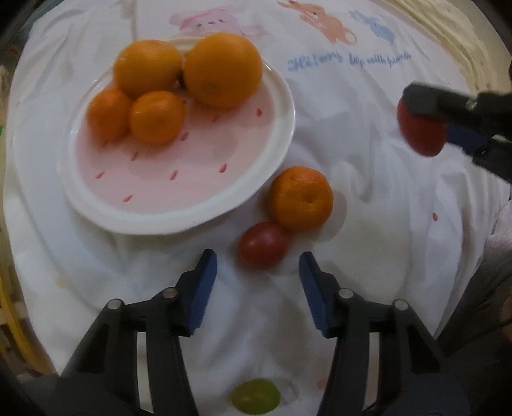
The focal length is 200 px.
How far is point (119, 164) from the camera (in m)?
0.12
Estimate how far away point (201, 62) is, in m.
0.11
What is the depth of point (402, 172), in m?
0.16
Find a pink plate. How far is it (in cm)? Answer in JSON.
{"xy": [132, 187], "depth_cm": 12.2}
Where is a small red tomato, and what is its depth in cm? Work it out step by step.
Location: (264, 244)
Opposite edges: (243, 262), (283, 228)
Size in the image = √((283 - 243)² + (262 - 228)²) = 52 px
Actual size ≈ 3.3 cm
Distance = focal length × actual size / size in the image = 200 × 3.3 / 52 = 12.7 cm
